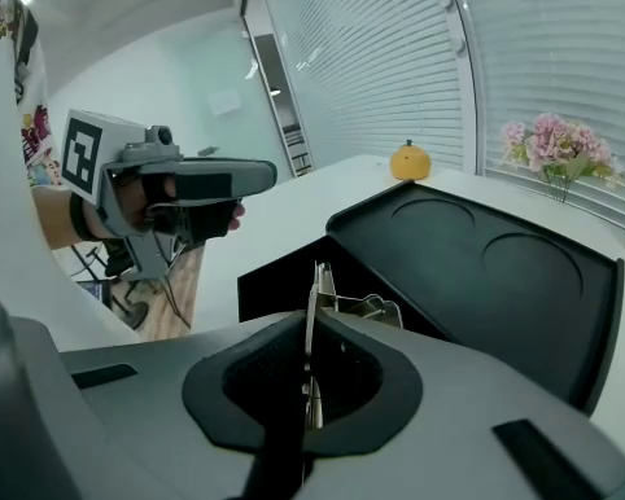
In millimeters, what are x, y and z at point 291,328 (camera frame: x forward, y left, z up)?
(93, 10, -38)

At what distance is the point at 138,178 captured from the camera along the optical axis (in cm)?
11.7

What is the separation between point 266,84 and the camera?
161.6 cm

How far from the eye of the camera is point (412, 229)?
0.182m

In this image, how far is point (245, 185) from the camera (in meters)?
0.149

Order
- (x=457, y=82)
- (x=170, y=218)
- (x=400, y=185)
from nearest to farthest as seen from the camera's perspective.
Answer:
(x=170, y=218) < (x=400, y=185) < (x=457, y=82)

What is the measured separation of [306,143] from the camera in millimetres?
1296

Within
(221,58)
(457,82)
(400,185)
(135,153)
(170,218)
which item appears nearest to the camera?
(135,153)

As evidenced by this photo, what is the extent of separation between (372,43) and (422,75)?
0.210m

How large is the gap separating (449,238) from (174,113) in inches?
90.31

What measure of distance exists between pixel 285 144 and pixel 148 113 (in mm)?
1506

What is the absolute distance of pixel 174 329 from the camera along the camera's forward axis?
1234 mm

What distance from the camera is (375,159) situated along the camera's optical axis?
1.986ft

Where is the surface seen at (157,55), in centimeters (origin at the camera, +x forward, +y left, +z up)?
(100.5, 154.6, 183.9)

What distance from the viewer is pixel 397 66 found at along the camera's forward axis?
365mm

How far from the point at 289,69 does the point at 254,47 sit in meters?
1.185

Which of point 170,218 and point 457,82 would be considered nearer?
point 170,218

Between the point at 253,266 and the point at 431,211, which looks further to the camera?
the point at 253,266

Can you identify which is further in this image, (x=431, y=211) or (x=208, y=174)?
(x=431, y=211)

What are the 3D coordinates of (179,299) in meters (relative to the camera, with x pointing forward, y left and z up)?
(1.489, 1.121, -0.462)

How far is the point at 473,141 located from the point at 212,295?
595mm

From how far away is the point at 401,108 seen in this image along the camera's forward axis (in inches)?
17.60

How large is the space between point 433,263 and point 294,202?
396 millimetres
